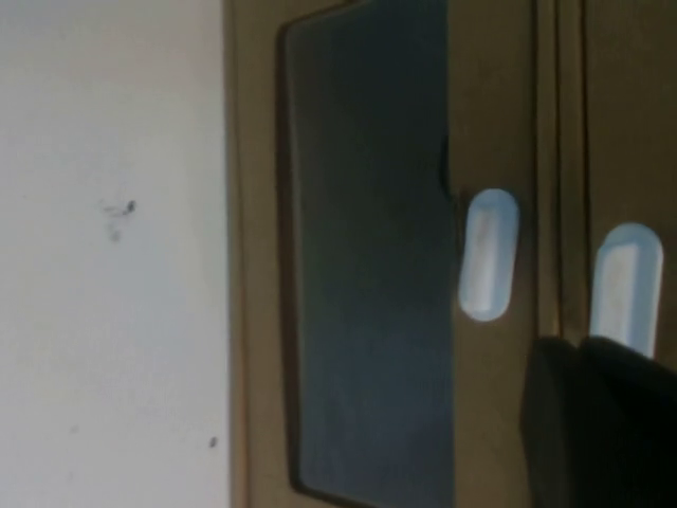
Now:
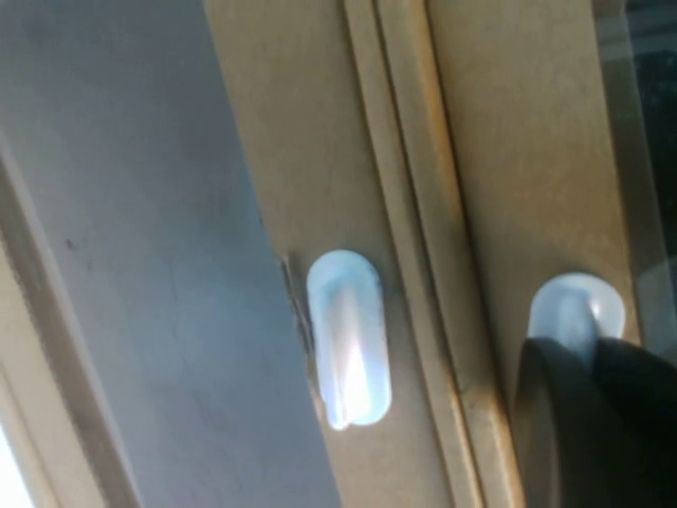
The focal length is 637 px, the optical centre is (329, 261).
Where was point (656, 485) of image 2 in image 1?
on the gripper
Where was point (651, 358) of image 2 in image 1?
on the gripper
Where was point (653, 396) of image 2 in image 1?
on the gripper
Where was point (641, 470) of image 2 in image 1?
on the gripper
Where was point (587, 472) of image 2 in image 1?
on the gripper
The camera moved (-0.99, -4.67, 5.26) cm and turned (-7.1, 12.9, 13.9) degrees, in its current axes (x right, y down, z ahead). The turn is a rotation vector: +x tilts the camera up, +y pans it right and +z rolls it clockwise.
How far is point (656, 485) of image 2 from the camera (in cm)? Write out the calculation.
Same point in image 1: it moves with the camera, so can't triangulate
Depth by eye ≈ 6.0 cm
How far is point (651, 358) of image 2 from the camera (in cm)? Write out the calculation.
Same point in image 1: it moves with the camera, so can't triangulate
Depth by eye ≈ 10.1 cm
